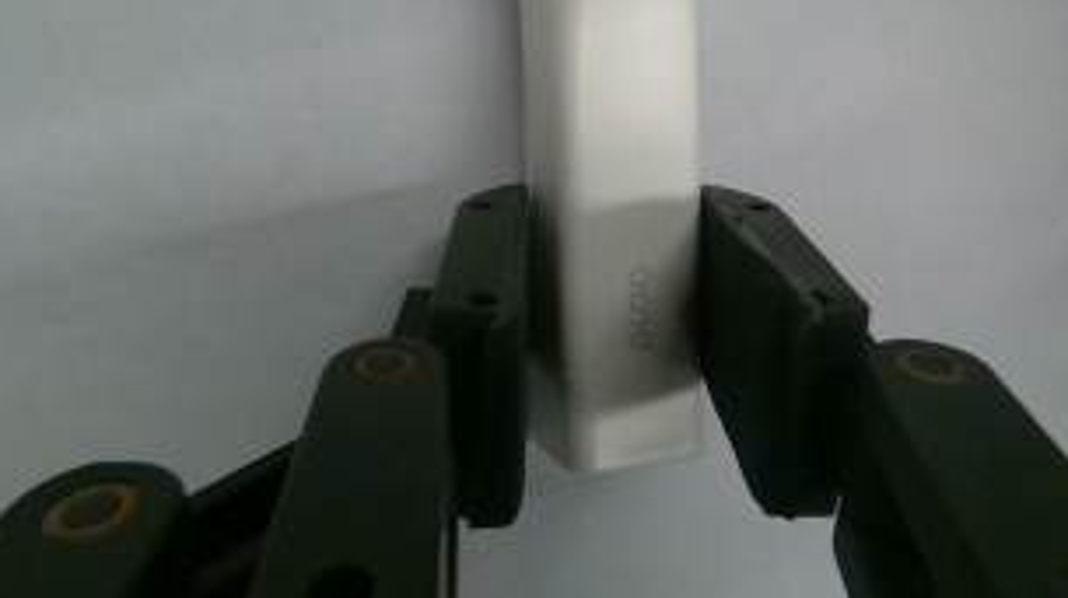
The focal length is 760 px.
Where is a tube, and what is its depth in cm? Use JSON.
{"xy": [607, 89], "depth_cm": 8.7}
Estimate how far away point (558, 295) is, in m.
0.090
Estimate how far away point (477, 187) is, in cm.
10.9
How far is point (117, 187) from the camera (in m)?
0.089
